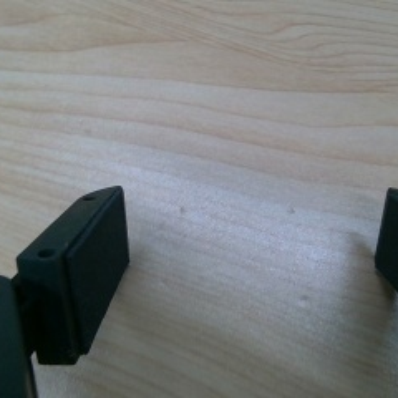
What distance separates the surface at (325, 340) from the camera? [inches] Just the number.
3.6
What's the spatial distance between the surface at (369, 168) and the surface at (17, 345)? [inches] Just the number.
4.2
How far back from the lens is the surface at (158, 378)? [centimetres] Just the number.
9.0
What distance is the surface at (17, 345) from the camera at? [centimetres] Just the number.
5.0
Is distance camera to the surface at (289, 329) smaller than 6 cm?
no
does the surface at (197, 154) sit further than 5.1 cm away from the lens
yes
